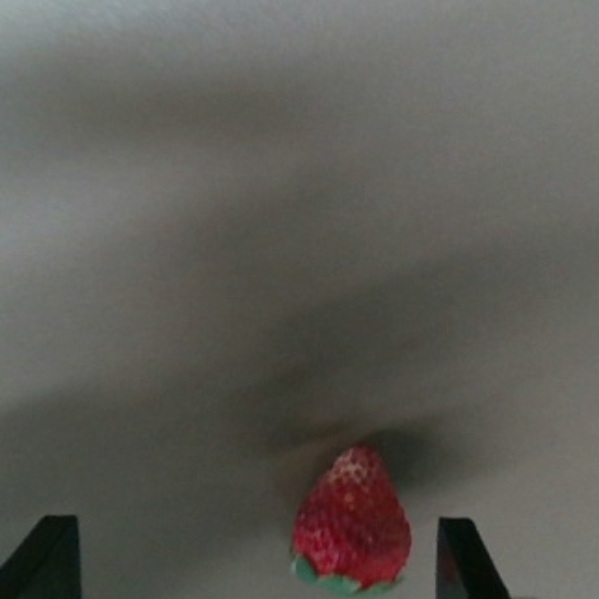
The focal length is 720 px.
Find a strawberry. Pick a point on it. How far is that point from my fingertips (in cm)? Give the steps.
Where the fingertips would meet: at (258, 542), depth ≈ 16.4 cm
Strawberry: at (348, 549), depth ≈ 17.3 cm
Ahead = object depth − fingertip depth = 17.3 − 16.4 = 0.9 cm
Right of the fingertips ≈ 2.1 cm
Down from the fingertips ≈ 0.5 cm
Straight-line distance = √(ahead² + right² + down²) = √(0.9² + 2.1² + 0.5²) = 2.3 cm
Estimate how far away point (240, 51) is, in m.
0.159
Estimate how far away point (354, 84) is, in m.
0.166
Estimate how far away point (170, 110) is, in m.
0.159
